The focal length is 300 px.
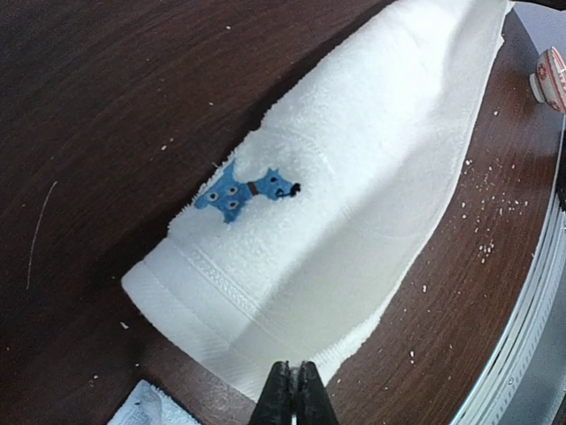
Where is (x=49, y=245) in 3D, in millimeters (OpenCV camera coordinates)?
(-115, 12, 110)

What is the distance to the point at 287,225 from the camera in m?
0.155

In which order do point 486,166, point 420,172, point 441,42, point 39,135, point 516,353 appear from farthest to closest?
point 516,353 → point 486,166 → point 441,42 → point 420,172 → point 39,135

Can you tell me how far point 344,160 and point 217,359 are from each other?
0.130 metres

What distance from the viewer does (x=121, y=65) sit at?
124 mm

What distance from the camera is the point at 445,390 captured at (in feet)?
0.707

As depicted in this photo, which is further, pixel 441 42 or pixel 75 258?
pixel 441 42

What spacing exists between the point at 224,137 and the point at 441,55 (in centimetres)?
21.6

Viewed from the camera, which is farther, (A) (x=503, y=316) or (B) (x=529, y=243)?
(B) (x=529, y=243)

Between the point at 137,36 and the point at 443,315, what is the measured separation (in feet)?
0.937

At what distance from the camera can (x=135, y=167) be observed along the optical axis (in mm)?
129

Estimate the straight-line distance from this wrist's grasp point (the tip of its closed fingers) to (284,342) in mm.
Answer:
60

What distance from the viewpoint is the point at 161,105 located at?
0.134 meters

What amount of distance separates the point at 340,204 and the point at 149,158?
107 mm

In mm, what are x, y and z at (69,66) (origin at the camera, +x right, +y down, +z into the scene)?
(-116, -81, 112)

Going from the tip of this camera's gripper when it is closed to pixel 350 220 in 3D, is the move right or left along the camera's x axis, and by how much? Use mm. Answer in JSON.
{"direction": "right", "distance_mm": 35}

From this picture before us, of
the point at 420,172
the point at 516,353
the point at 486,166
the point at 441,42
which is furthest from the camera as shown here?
the point at 516,353

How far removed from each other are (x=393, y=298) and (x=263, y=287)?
0.094 meters

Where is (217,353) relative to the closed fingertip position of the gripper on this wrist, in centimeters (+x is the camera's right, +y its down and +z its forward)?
(-3.7, 1.3, 4.3)

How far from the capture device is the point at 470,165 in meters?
0.232

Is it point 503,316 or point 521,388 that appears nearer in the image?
point 503,316

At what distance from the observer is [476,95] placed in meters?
0.234

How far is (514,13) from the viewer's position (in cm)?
36.0

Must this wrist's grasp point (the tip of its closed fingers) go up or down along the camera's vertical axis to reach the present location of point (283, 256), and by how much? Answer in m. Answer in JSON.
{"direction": "up", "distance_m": 0.035}

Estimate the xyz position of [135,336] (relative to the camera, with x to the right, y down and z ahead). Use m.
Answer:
(-0.076, 0.056, 0.125)

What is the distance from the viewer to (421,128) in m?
0.203

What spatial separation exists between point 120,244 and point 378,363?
0.176 m
